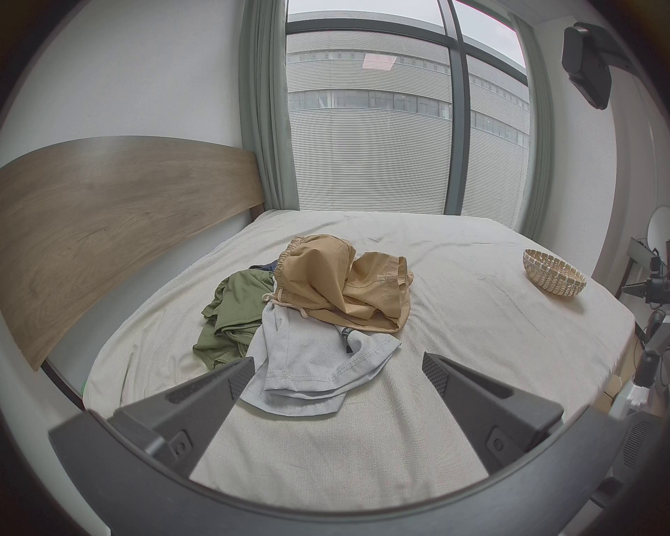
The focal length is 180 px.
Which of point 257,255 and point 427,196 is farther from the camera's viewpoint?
point 427,196

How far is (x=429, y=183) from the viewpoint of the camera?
1369mm

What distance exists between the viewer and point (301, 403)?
0.21 metres

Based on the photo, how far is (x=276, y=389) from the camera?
21.1 centimetres

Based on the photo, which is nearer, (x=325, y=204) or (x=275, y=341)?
(x=275, y=341)

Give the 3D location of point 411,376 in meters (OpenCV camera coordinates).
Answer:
(0.120, 0.169, 0.246)

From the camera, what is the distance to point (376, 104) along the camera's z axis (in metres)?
1.08

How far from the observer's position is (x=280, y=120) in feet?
3.25

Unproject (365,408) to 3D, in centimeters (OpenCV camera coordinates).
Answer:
(4.1, 19.1, 20.6)

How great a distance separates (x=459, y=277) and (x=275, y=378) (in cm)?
55.0

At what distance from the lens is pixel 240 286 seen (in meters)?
0.38

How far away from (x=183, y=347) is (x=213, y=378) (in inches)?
13.55

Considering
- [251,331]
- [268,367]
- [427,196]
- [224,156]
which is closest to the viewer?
[268,367]

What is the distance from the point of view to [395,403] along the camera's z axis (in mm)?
209

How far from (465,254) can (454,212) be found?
100.0cm

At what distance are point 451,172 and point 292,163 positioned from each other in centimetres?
133.4

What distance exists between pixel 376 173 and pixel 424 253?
1.00 m

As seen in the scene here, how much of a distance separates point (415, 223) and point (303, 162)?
97.8cm

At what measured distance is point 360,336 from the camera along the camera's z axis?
0.962 ft

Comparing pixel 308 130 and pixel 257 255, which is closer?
pixel 257 255

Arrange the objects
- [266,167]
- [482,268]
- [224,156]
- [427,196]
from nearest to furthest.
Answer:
[482,268]
[224,156]
[266,167]
[427,196]

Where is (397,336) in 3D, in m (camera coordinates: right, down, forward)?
(0.119, 0.131, 0.322)

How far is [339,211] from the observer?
4.216 feet
